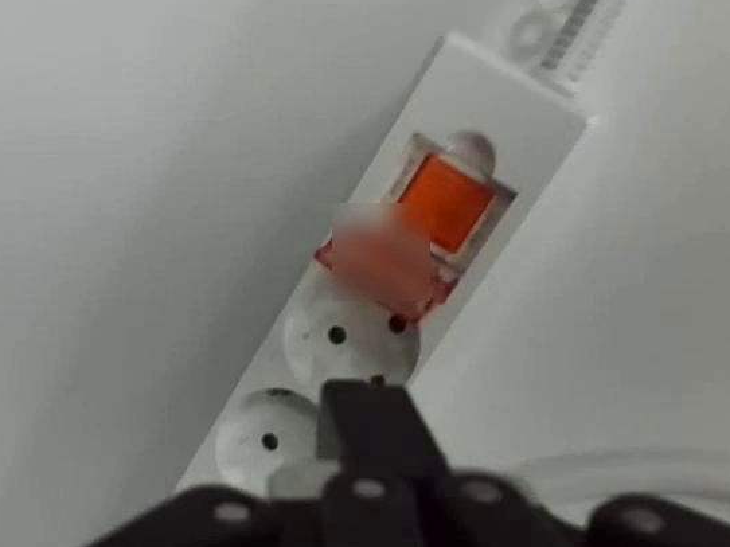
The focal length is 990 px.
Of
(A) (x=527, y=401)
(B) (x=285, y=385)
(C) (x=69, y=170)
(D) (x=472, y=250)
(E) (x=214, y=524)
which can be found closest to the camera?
(E) (x=214, y=524)

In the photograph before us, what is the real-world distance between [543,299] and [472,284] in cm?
5.1

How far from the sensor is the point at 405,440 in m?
0.148

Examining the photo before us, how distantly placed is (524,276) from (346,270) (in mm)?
69

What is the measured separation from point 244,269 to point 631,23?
13.9cm

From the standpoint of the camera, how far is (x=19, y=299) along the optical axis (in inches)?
14.27

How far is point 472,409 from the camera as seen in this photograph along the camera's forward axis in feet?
1.058

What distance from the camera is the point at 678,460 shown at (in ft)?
1.010

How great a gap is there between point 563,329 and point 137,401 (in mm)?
151

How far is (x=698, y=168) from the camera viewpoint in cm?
30.1

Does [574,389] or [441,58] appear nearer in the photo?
[441,58]

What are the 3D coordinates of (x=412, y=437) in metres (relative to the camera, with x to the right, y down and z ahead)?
(0.007, 0.025, 0.149)

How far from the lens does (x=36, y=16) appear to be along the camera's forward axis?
0.349m

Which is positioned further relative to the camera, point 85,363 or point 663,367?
point 85,363

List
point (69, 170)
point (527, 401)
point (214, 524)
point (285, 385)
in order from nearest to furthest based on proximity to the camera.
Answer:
point (214, 524), point (285, 385), point (527, 401), point (69, 170)

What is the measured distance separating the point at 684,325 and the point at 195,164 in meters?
0.162

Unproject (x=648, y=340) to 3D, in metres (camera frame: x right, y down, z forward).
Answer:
(0.081, 0.020, 0.308)

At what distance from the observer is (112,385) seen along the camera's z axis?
356 mm

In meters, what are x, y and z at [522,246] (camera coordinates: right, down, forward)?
(0.046, -0.008, 0.315)

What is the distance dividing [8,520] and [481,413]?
193 millimetres

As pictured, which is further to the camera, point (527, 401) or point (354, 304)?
point (527, 401)

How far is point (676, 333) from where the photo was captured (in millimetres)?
306

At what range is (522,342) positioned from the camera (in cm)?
31.7
